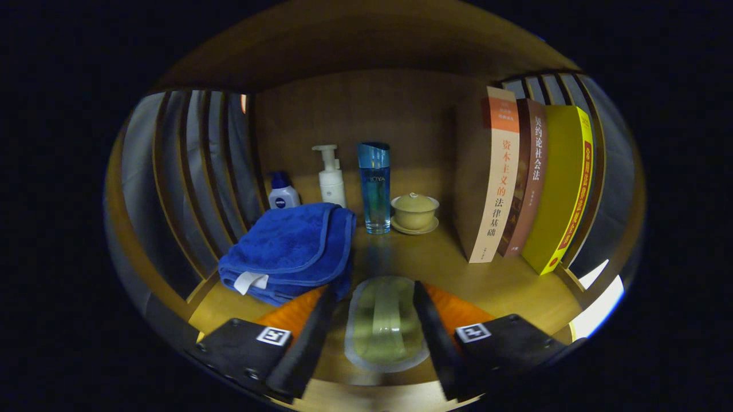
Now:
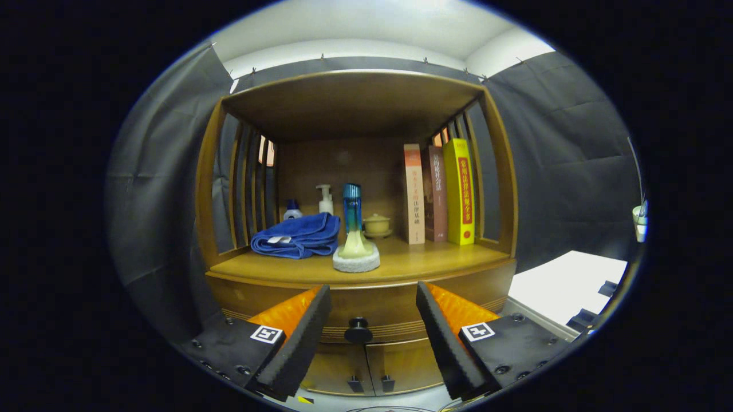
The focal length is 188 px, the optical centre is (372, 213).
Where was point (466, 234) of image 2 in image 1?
[553, 262]
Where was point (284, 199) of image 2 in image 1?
[268, 170]
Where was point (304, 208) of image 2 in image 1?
[299, 180]
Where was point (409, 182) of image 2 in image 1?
[494, 162]
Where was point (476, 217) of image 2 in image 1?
[574, 238]
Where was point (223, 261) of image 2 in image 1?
[195, 310]
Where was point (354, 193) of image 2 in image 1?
[378, 161]
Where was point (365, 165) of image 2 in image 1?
[395, 109]
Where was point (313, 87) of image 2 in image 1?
out of view
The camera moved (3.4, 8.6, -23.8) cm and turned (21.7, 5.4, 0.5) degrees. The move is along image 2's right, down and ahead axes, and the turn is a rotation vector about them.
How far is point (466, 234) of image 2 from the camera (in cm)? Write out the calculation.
In image 1: (553, 262)
Lens distortion: too large to triangulate
Estimated depth ≈ 38.2 cm
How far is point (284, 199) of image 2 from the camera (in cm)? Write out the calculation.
In image 1: (268, 170)
Lens distortion: too large to triangulate
Estimated depth ≈ 59.2 cm
